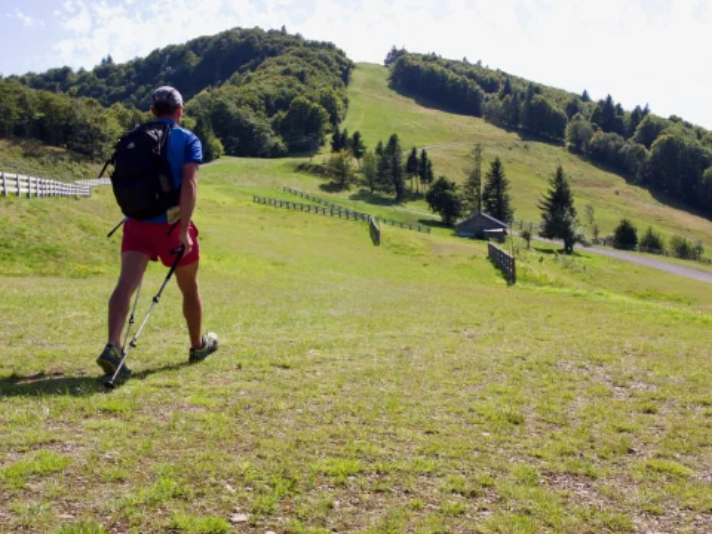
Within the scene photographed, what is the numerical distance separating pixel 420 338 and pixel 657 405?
15.8 feet

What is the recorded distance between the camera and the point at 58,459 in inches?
171

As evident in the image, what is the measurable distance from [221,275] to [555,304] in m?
13.5

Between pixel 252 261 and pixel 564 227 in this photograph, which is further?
pixel 564 227

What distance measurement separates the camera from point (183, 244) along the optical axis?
665 cm

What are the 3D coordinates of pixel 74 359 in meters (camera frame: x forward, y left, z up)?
(7.51, 3.75, -1.24)

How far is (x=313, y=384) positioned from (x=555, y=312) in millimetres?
12499

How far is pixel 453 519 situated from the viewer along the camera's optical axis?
13.2 feet

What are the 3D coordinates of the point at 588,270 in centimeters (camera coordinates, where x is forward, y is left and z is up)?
(5784, -2402, -39)

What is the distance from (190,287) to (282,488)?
12.4 ft

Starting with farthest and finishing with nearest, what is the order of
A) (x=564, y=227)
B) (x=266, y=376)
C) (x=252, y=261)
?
(x=564, y=227)
(x=252, y=261)
(x=266, y=376)

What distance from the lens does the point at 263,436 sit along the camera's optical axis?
5226mm

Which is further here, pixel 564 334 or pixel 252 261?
pixel 252 261

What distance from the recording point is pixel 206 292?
1707cm

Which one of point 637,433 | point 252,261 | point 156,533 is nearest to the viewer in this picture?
point 156,533

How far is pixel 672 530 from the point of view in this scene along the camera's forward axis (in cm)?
412

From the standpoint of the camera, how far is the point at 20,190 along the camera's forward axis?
2796 cm

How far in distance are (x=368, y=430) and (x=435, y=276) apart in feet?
90.4

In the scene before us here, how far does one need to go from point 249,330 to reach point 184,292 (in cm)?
363

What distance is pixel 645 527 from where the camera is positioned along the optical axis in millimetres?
4139

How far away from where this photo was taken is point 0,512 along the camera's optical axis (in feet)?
11.9

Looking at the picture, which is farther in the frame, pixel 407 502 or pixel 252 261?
pixel 252 261

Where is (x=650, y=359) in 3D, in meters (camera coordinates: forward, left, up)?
(10.11, -5.33, -1.68)
